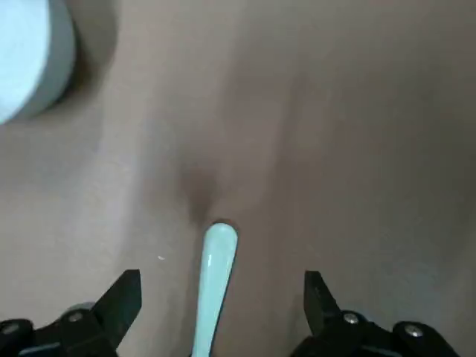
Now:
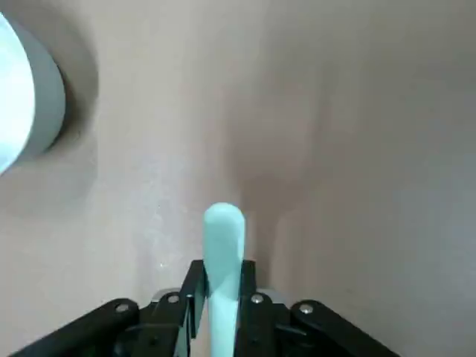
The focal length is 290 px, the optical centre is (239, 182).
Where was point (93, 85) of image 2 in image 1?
[110, 48]
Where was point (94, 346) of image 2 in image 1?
on the gripper
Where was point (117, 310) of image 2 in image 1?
on the gripper
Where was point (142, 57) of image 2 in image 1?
[171, 27]
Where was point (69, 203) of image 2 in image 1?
[61, 174]
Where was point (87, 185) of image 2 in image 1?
[86, 157]
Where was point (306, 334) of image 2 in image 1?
on the gripper
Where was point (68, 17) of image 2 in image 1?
out of view
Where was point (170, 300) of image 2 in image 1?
on the gripper
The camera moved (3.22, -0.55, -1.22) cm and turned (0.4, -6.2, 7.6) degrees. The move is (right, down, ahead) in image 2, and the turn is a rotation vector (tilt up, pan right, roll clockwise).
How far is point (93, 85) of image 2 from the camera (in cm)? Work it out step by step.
Same point in image 1: (110, 48)
Lens distortion: small
Corrected for the turn = (110, 48) rotated by (-0.4, 6.2, -7.6) degrees = (131, 72)
Shift in x = 131 - 93 = 38 px
Pixels from centre = 131 - 239 = -108 px
Depth = (focal length * move right - pixels from centre * move ahead) / shift = (290 * 3.22 - (-108) * (-1.22)) / 38 = (933.8 - 131.76) / 38 = 802.04 / 38 = 21.1 cm
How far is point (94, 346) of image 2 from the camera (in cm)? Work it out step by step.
Same point in image 1: it moves with the camera, so can't triangulate
Estimated depth: about 9.1 cm
